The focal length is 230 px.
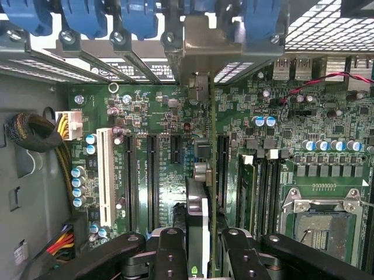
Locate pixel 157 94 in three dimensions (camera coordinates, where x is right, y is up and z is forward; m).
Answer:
(-0.025, 0.042, 0.199)

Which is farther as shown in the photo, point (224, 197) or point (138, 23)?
point (224, 197)

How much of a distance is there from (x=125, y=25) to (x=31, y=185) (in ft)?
0.48

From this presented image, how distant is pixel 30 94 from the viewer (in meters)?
0.16

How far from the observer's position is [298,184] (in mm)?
209

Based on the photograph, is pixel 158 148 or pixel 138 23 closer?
pixel 138 23

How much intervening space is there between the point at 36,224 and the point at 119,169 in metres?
0.07

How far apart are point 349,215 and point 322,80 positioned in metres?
0.13

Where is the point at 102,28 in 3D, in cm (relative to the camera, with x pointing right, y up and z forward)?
(-3.0, 4.1, 8.2)

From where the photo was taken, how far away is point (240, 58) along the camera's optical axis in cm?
9.8

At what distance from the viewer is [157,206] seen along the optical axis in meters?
0.21

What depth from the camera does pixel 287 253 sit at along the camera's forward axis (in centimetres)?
8.9

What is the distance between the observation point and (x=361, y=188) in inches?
8.24

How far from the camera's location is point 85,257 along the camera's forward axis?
84mm

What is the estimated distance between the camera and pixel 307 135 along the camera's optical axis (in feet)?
0.67

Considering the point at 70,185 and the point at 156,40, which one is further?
the point at 70,185

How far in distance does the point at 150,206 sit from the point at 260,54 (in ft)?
0.54

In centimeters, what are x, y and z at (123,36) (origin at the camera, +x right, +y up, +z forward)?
(-2.4, 4.1, 8.9)

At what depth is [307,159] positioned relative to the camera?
20.6 centimetres

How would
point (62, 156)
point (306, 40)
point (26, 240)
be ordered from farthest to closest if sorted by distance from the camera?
point (62, 156) > point (26, 240) > point (306, 40)

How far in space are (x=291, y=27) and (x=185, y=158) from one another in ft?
0.42

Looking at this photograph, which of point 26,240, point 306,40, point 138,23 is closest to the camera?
point 138,23

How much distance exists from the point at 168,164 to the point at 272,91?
4.38 inches
